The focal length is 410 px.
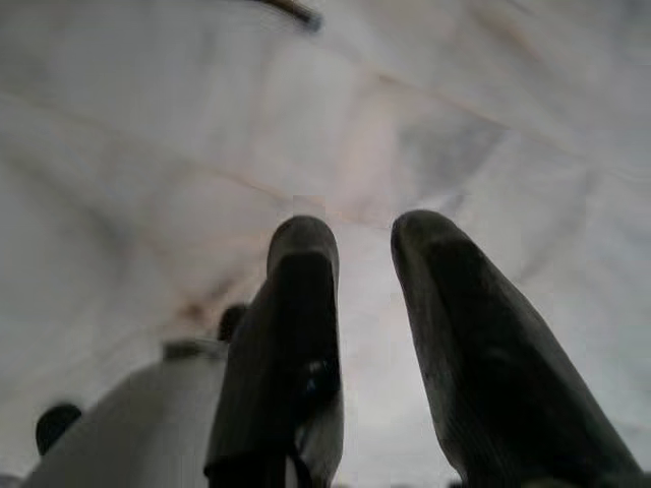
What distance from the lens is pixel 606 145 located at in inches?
29.36

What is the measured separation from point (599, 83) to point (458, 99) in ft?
0.930

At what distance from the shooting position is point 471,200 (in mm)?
688

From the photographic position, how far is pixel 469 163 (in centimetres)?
69.9

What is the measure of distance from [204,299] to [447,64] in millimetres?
585

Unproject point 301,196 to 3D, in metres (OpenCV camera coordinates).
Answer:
(-0.040, -0.072, 0.664)

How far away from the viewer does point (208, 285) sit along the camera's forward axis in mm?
655

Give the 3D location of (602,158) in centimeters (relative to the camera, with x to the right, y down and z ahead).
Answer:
(50.9, -15.2, 74.1)

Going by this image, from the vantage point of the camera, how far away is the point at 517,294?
0.067 m

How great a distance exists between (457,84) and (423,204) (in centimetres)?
23.6

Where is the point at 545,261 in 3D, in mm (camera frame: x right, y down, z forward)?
(383, 36, 704)

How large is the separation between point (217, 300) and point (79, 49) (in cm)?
54.6

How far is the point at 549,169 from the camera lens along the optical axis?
72.7 cm

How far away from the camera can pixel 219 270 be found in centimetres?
65.7

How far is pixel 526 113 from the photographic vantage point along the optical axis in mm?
736

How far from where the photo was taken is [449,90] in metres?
0.716

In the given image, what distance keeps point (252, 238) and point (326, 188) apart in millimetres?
144

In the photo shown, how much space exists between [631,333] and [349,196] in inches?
22.10
